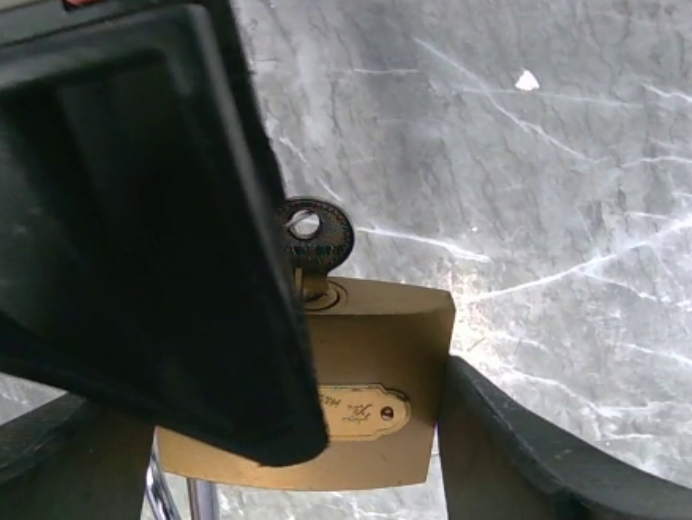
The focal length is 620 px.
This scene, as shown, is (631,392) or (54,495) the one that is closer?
(54,495)

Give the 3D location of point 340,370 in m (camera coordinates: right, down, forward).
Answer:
(-0.001, 0.024, 0.133)

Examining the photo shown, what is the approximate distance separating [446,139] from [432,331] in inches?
6.99

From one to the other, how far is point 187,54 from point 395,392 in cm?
8.9

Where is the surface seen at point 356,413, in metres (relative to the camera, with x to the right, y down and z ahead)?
(0.002, 0.034, 0.137)

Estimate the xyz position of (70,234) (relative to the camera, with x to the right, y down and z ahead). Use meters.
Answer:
(-0.038, -0.003, 0.083)

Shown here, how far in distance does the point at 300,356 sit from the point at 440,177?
0.211 meters

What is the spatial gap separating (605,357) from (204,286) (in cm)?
24.7

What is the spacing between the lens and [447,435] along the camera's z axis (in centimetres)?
12.9

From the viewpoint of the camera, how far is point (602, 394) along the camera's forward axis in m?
0.291

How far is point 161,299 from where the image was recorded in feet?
0.293

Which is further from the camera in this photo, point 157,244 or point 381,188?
point 381,188

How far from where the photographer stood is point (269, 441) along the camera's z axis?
10.5 centimetres

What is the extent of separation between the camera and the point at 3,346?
0.087m

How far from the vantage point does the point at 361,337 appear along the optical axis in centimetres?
13.1

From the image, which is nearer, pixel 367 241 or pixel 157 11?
pixel 157 11

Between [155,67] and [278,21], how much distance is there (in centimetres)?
25.4

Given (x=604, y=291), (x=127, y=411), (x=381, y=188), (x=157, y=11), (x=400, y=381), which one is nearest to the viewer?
(x=157, y=11)

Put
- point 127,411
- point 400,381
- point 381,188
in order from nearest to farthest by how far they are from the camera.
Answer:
point 127,411 < point 400,381 < point 381,188

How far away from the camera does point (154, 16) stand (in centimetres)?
6.8

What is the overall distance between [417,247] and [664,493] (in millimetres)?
239

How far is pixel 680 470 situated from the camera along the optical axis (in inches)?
11.26

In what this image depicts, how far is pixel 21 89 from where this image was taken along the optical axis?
0.227ft
